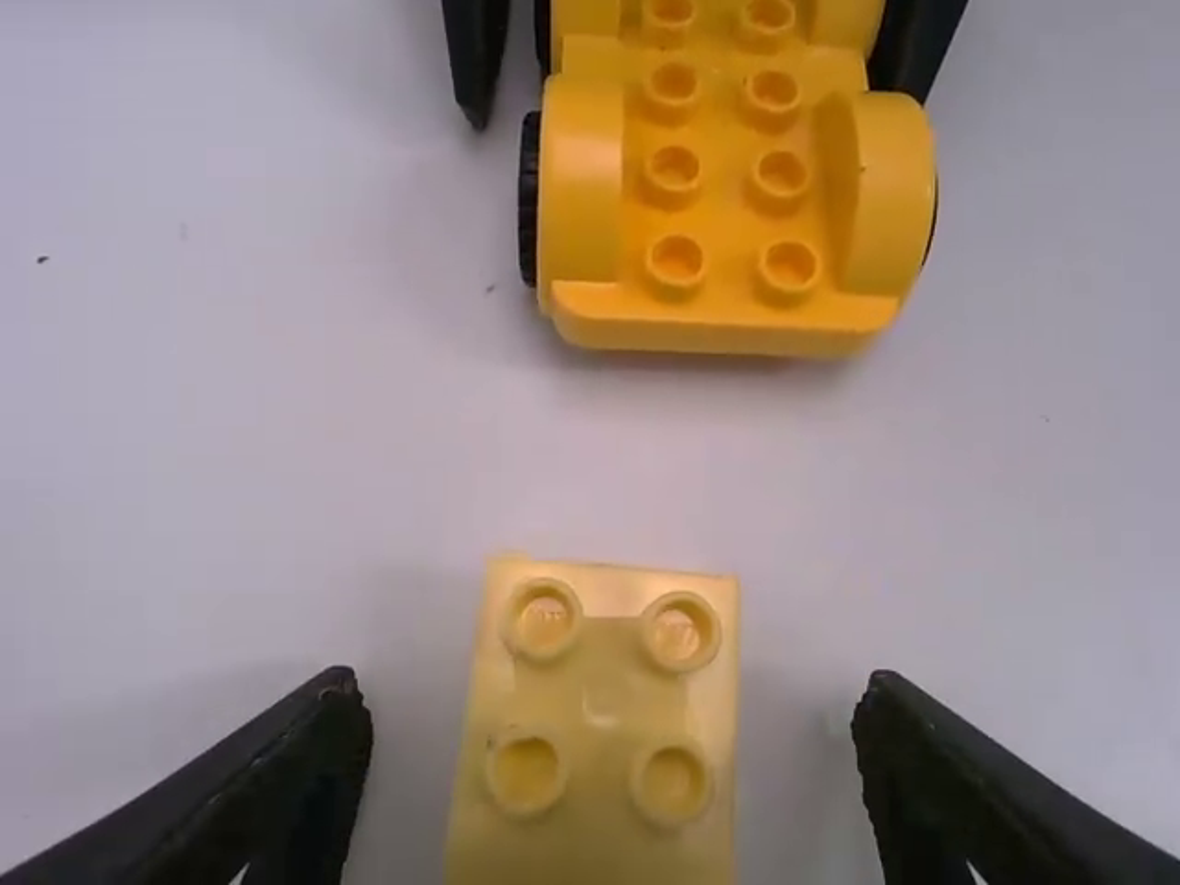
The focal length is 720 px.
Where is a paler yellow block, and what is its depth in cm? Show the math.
Position in the image: (596, 756)
Edges: (465, 721), (734, 728)
Size in the image = √((734 − 465)² + (728 − 721)²) = 269 px
Physical size ≈ 3.1 cm
Depth = focal length × physical size / size in the image = 720 × 3.1 / 269 = 8.3 cm
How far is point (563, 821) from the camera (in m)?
0.08
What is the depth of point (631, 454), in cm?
11.6
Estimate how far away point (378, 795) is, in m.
0.10
